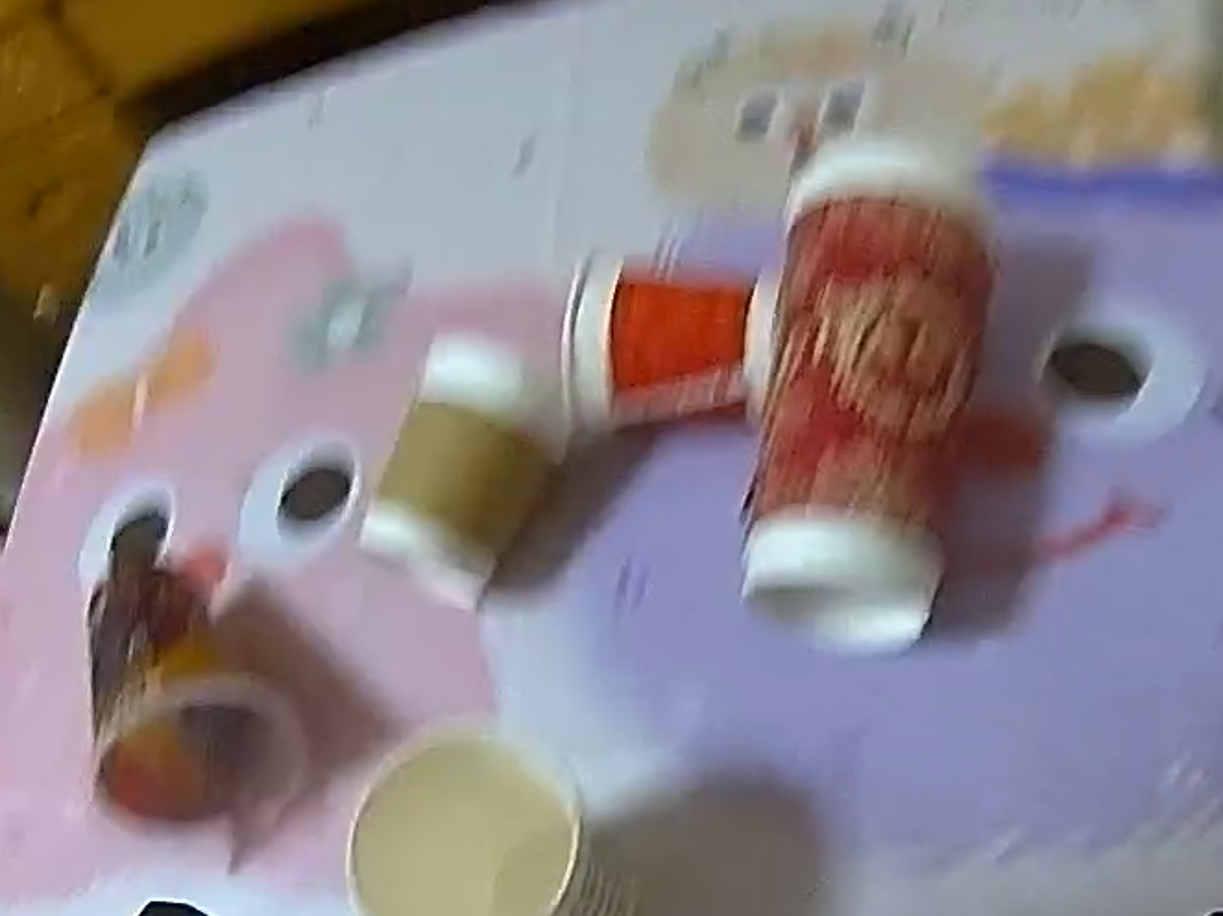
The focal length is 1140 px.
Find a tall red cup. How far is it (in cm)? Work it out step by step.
Pixel: (885, 285)
Edge pixels: (768, 379), (966, 406)
Apparent size = sqrt((966 - 768)^2 + (406 - 379)^2) = 200 px
Real size ≈ 6.9 cm
Depth = focal length * real size / apparent size = 1140 * 6.9 / 200 = 39.3 cm
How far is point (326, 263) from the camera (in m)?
0.602
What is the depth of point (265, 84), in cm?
108.3
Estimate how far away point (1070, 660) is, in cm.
38.7
